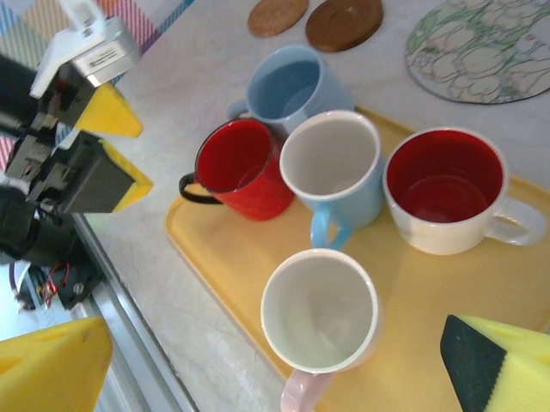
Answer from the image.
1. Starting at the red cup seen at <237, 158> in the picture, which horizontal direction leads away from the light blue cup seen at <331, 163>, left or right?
left
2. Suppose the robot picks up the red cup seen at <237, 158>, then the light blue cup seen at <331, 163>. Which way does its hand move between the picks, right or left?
right
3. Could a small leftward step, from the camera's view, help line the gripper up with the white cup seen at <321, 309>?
no
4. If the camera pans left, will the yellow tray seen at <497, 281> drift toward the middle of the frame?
no
